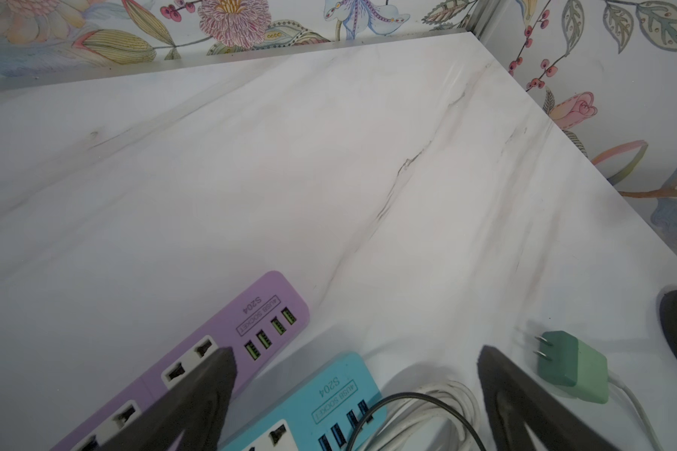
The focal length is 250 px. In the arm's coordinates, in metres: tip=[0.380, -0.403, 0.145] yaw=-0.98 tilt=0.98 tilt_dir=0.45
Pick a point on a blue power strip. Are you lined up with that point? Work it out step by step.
Blue power strip: pixel (324, 399)
Spot straight below the gripper: (329, 364)
Gap right in the image ≈ -0.003 m
Gap up in the image ≈ -0.019 m
Image right, in the arm's axes = (cos(yaw), sin(yaw)) = (cos(-0.98), sin(-0.98)) = (0.557, -0.830)
Image up, in the arm's axes = (-sin(yaw), cos(yaw)) = (0.830, 0.557)
Move = gap right × image right + gap up × image up = -0.003 × (0.557, -0.830) + (-0.019) × (0.830, 0.557) = (-0.017, -0.008) m
Goal = tip + move = (0.380, -0.403) + (-0.017, -0.008) = (0.363, -0.411) m
Length of the move = √((-0.017)² + (-0.008)²) = 0.019 m
Lined up (within 0.02 m)? 0.019 < 0.02, so yes
